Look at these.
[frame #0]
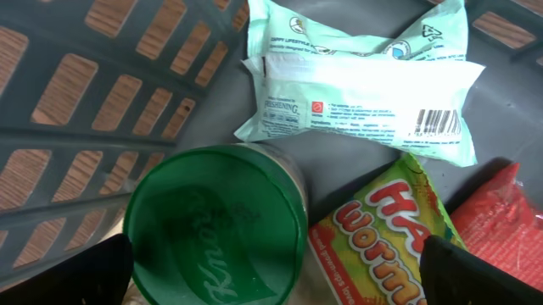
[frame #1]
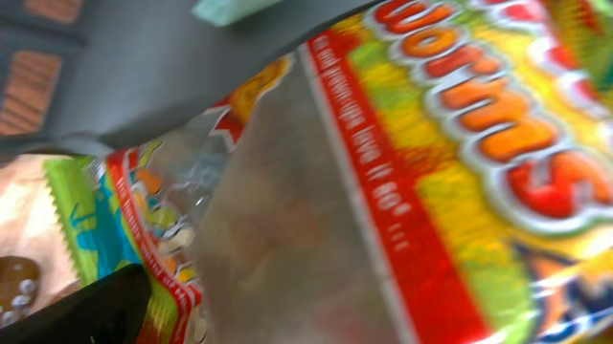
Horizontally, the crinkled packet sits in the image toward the left.
